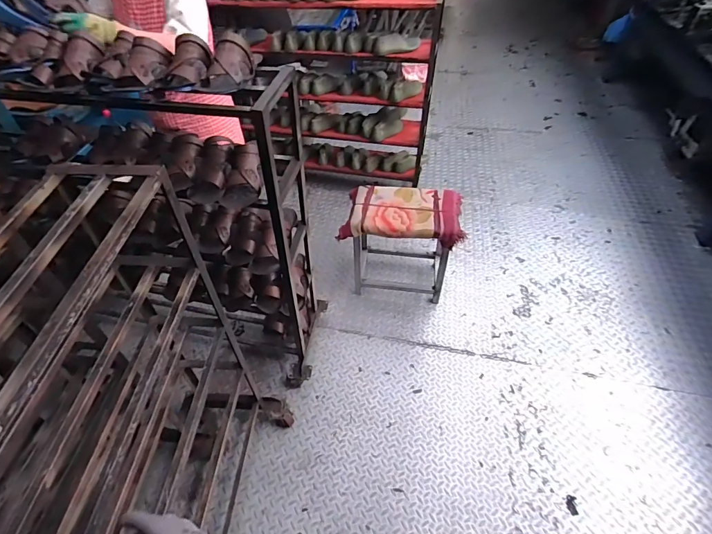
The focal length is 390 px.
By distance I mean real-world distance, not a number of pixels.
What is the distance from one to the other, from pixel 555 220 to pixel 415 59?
1255mm

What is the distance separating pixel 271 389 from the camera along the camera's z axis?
5.475ft

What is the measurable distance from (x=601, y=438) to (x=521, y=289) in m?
0.69

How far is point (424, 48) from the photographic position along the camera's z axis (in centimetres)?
182.3

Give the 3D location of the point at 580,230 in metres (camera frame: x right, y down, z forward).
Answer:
(1.250, -0.212, 2.344)

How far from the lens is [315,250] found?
6.867ft

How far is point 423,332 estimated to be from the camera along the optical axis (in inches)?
72.42

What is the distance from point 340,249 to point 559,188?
144.4 centimetres

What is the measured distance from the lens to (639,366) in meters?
1.82

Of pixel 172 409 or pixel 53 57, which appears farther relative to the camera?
pixel 172 409

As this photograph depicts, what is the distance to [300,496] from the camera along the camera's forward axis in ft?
4.64

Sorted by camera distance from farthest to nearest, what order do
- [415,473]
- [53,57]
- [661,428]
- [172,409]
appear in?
[661,428] > [415,473] > [172,409] > [53,57]

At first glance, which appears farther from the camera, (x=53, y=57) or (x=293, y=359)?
(x=293, y=359)

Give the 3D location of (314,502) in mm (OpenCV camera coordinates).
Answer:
(-149, 803, 1400)

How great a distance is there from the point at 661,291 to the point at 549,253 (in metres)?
0.50

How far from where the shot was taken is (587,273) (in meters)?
2.14

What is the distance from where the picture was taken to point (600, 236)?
231.9 centimetres

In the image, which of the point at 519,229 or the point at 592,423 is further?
the point at 519,229

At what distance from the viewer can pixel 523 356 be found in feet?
5.93

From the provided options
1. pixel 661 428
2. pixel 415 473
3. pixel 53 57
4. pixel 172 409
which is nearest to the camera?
pixel 53 57

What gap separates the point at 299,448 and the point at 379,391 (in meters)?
0.38

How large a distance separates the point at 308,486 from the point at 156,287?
3.020 ft

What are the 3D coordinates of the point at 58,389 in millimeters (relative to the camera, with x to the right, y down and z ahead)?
(-780, 320, 984)
